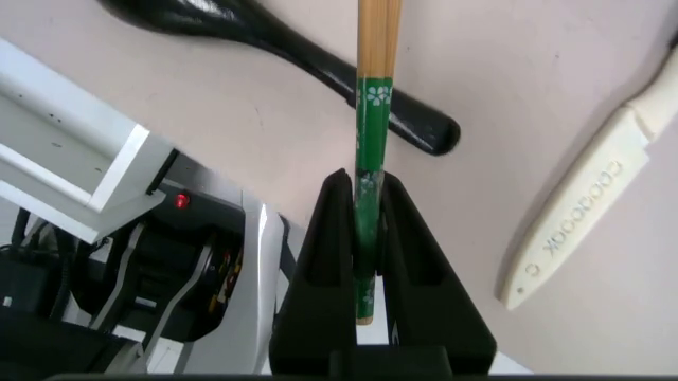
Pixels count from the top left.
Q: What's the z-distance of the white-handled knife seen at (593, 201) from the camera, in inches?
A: 5.9
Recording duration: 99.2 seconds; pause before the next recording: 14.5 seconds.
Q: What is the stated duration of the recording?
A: 99.2 seconds
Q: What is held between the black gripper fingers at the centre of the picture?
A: It is a pair of wooden sticks with green ends, resembling chopsticks.
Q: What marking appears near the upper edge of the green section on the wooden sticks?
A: A white flower-like or clover-like design
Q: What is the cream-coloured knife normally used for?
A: It is normally used for cutting food.
